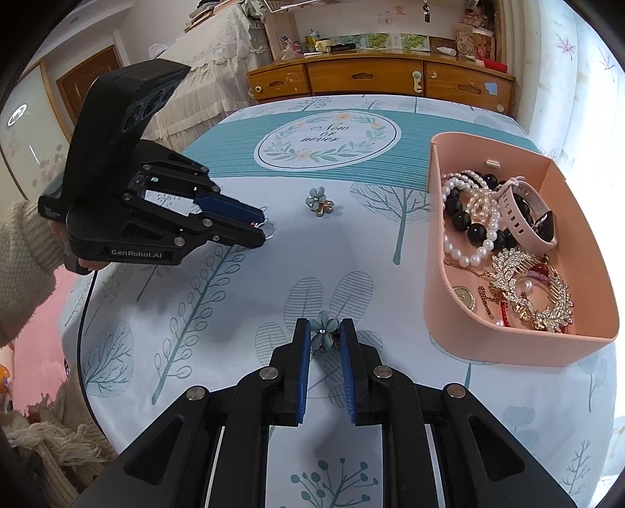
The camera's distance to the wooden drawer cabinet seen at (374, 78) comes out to 703 millimeters.
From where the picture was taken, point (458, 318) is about 89 millimeters away.
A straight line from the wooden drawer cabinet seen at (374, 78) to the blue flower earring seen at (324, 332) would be 987 millimeters long.
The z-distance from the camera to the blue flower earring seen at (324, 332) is 132 millimeters.
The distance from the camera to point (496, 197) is 141 millimeters.
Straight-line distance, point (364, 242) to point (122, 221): 161 millimeters.
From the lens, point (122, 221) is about 99 millimeters away.
